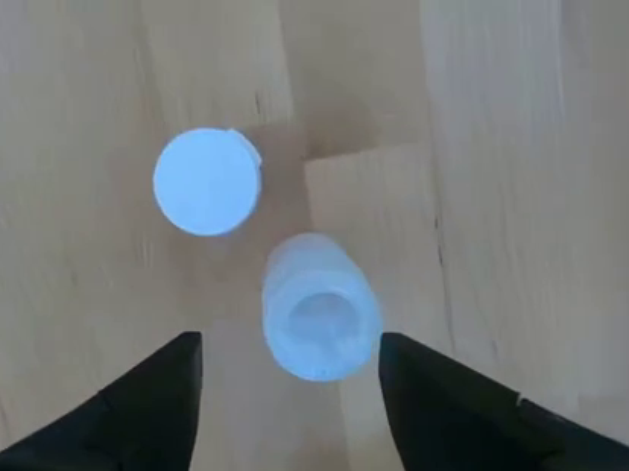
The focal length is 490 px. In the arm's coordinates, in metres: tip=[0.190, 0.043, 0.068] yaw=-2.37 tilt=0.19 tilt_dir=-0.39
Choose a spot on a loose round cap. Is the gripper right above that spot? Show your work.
Loose round cap: at (205, 181)
Spot straight below the gripper: (293, 327)
Gap right in the image: about -0.022 m
Gap up in the image: about 0.038 m
Image right, in the arm's axes = (cos(yaw), sin(yaw)) = (cos(-2.37), sin(-2.37)) = (-0.717, -0.697)
Image up, in the arm's axes = (-sin(yaw), cos(yaw)) = (0.697, -0.717)
Move = gap right * image right + gap up * image up = -0.022 * (-0.717, -0.697) + 0.038 * (0.697, -0.717) = (0.042, -0.012) m
New position = tip + move = (0.190, 0.043) + (0.042, -0.012) = (0.232, 0.031) m
Length of the move = sqrt(0.042^2 + (-0.012)^2) = 0.044 m
Lined up (within 0.02 m)? 0.044 >= 0.02, so no
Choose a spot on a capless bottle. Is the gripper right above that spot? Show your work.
Capless bottle: at (321, 325)
Spot straight below the gripper: (293, 327)
Gap right in the image: about 0.008 m
Gap up in the image: about 0.001 m
Image right, in the arm's axes = (cos(yaw), sin(yaw)) = (cos(-2.37), sin(-2.37)) = (-0.717, -0.697)
Image up, in the arm's axes = (-sin(yaw), cos(yaw)) = (0.697, -0.717)
Move = gap right * image right + gap up * image up = 0.008 * (-0.717, -0.697) + 0.001 * (0.697, -0.717) = (-0.005, -0.006) m
New position = tip + move = (0.190, 0.043) + (-0.005, -0.006) = (0.185, 0.037) m
Length of the move = sqrt((-0.005)^2 + (-0.006)^2) = 0.008 m
Lined up (within 0.02 m)? 0.008 < 0.02, so yes
